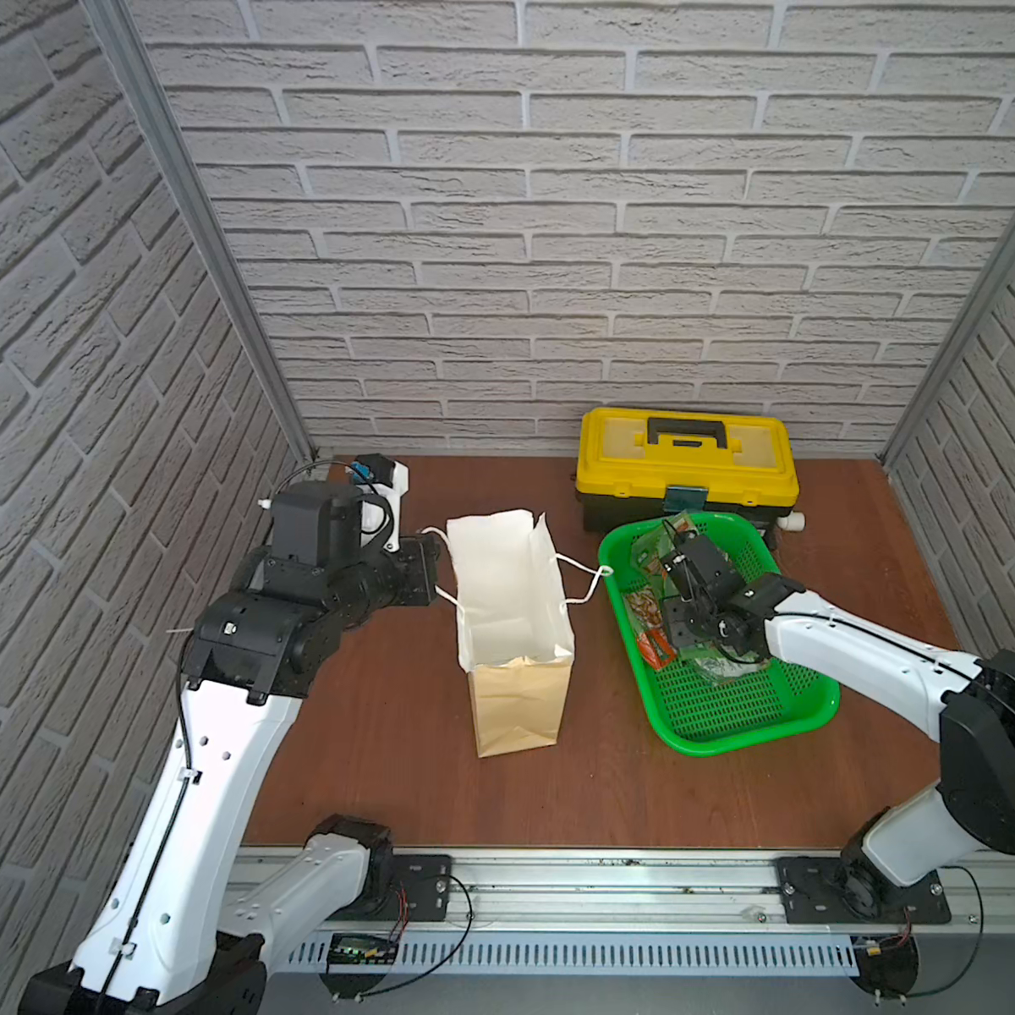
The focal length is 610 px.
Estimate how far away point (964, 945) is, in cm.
72.4
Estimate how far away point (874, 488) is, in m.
1.202
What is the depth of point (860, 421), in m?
1.205
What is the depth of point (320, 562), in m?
0.467
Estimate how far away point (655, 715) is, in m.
0.808
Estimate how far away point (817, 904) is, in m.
0.743
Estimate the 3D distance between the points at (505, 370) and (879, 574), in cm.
75.2
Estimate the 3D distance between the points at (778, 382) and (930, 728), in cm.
78.2
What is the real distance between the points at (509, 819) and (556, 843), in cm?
7.0
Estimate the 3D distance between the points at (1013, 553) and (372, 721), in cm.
98.5
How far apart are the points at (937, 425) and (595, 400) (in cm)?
62.9
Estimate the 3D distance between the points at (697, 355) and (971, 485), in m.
0.507
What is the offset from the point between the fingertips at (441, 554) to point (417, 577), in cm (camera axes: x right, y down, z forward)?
-0.2, 1.5, -10.4
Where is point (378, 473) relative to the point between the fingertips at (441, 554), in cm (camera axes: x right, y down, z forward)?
-3.8, -8.3, -10.6
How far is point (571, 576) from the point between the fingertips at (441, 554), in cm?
15.9
